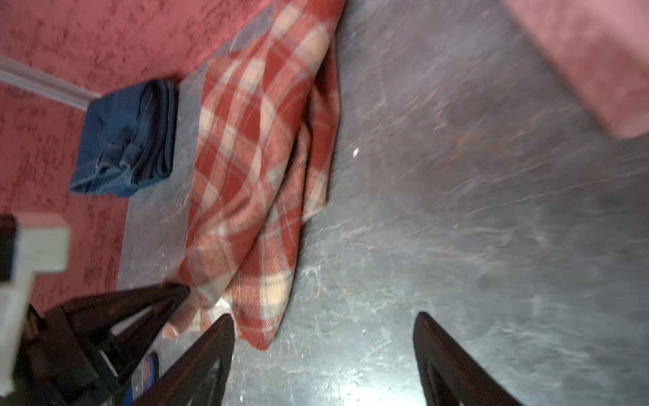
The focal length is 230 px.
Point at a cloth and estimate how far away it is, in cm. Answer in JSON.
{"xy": [125, 158], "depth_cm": 42.8}
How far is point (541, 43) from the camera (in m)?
0.16
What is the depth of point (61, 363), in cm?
13.8
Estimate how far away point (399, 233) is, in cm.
20.0
